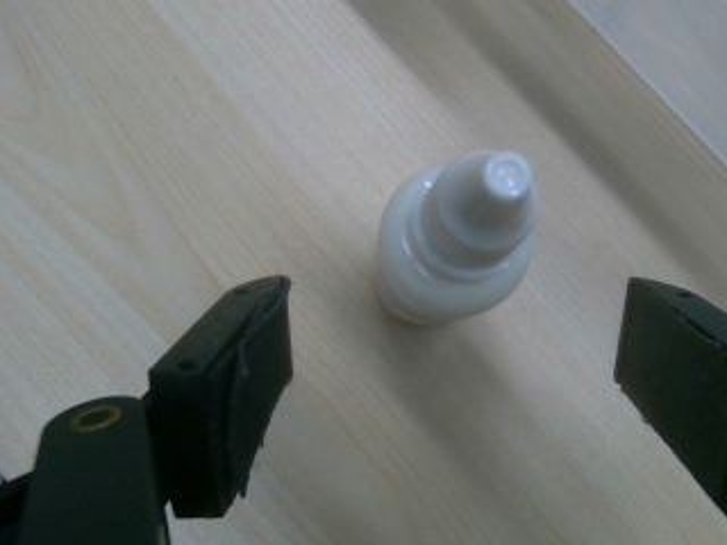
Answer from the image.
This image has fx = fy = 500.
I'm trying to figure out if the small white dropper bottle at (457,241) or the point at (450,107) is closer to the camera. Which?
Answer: small white dropper bottle at (457,241)
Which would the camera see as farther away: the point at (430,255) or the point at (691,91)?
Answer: point at (691,91)
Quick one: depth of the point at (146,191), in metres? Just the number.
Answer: 0.150
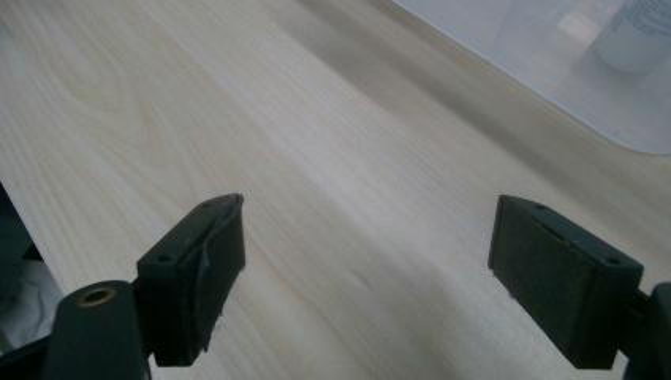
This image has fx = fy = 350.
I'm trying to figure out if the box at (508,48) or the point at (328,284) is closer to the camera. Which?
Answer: point at (328,284)
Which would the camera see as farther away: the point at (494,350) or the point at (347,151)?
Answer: point at (347,151)
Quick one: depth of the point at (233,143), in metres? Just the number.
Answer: 0.164
